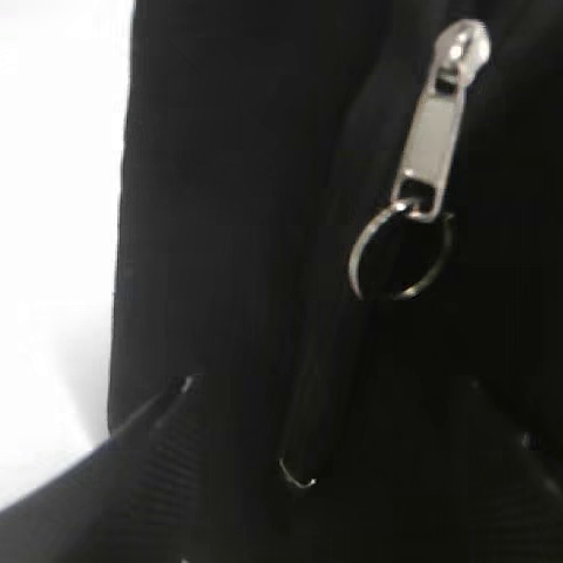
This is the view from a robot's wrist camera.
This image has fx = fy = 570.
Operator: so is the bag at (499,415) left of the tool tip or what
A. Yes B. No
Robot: B
